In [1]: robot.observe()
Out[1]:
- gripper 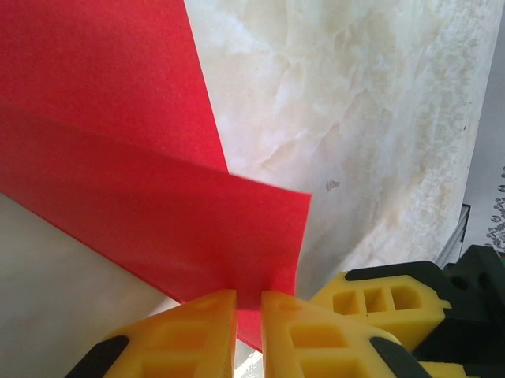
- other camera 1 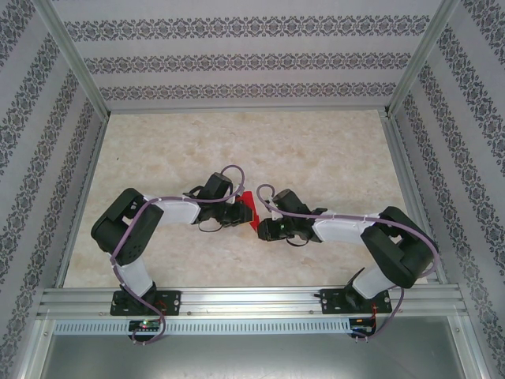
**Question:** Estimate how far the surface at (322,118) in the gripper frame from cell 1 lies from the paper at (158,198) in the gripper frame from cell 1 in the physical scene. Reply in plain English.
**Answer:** The surface at (322,118) in the gripper frame from cell 1 lies at a distance from the paper at (158,198) in the gripper frame from cell 1 of about 9.4 centimetres.

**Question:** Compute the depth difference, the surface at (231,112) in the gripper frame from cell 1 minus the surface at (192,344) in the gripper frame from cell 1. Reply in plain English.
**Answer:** The extra depth of the surface at (231,112) in the gripper frame from cell 1 over the surface at (192,344) in the gripper frame from cell 1 is 3.1 centimetres.

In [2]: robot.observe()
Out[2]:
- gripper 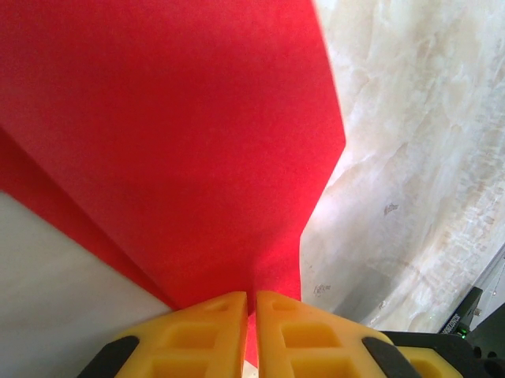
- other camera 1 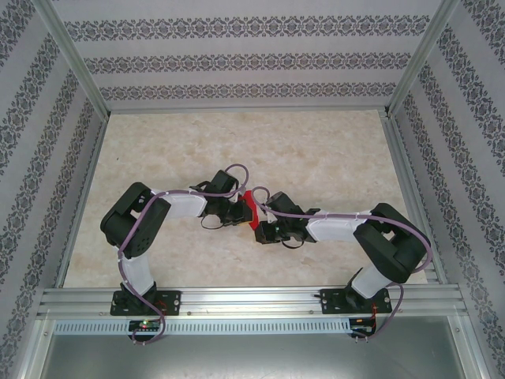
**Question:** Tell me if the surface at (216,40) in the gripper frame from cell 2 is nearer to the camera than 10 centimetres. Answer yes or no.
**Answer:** Yes.

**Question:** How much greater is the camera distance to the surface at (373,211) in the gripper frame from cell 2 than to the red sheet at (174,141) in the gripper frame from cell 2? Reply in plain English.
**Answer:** The extra depth of the surface at (373,211) in the gripper frame from cell 2 over the red sheet at (174,141) in the gripper frame from cell 2 is 6.9 centimetres.

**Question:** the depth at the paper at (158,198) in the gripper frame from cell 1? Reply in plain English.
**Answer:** The z-distance from the camera to the paper at (158,198) in the gripper frame from cell 1 is 7.1 centimetres.

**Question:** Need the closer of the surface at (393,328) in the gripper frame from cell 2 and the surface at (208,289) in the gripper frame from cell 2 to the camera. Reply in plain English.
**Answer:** Comparing how far the surface at (393,328) in the gripper frame from cell 2 and the surface at (208,289) in the gripper frame from cell 2 are from the camera, the nearer is the surface at (208,289) in the gripper frame from cell 2.

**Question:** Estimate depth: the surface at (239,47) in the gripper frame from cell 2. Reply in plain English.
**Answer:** The surface at (239,47) in the gripper frame from cell 2 sits 6.8 centimetres from the camera.

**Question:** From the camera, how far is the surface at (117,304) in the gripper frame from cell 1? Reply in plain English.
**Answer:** The surface at (117,304) in the gripper frame from cell 1 is at a depth of 8.5 centimetres.

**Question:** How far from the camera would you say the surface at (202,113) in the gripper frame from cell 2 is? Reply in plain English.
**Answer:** The surface at (202,113) in the gripper frame from cell 2 has a depth from the camera of 6.7 centimetres.

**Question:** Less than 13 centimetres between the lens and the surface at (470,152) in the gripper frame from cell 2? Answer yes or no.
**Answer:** No.

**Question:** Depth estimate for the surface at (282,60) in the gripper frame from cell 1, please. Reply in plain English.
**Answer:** The surface at (282,60) in the gripper frame from cell 1 is at a depth of 11.2 centimetres.

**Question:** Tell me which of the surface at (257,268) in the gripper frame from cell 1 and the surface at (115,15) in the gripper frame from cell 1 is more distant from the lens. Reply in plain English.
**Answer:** Looking at the surface at (257,268) in the gripper frame from cell 1 and the surface at (115,15) in the gripper frame from cell 1, the one further back is the surface at (257,268) in the gripper frame from cell 1.

